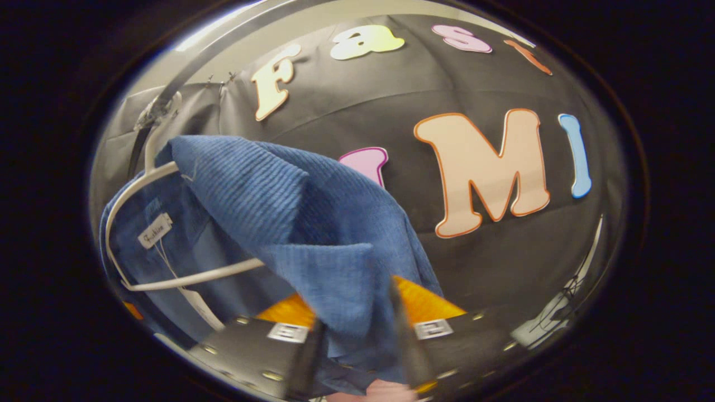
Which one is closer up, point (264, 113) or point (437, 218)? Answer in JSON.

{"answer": "point (437, 218)"}

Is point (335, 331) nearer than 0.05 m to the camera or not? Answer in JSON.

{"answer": false}

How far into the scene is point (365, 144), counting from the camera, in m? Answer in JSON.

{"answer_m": 0.388}

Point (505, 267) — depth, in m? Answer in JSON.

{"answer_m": 0.339}

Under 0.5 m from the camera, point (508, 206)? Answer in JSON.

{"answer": true}

